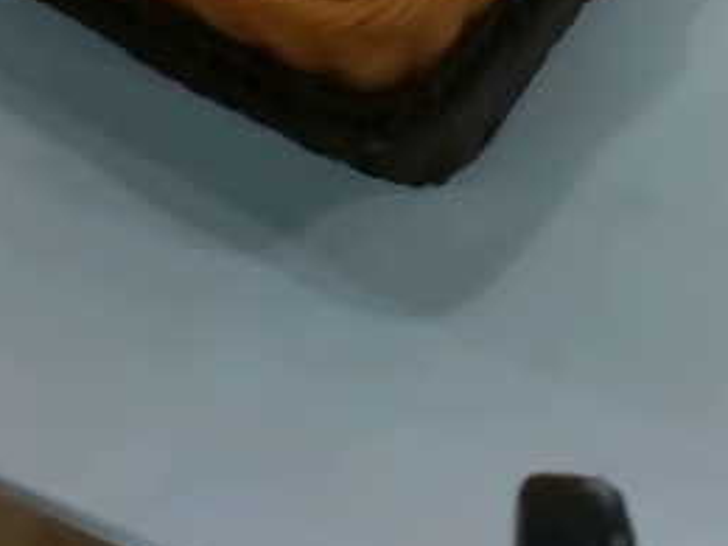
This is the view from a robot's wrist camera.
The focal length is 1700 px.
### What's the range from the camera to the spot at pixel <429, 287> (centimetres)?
54.0 cm

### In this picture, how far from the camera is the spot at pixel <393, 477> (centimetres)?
50.9 cm

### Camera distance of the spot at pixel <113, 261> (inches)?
21.8 in

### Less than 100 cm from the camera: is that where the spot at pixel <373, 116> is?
yes

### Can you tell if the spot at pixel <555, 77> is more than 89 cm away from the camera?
no

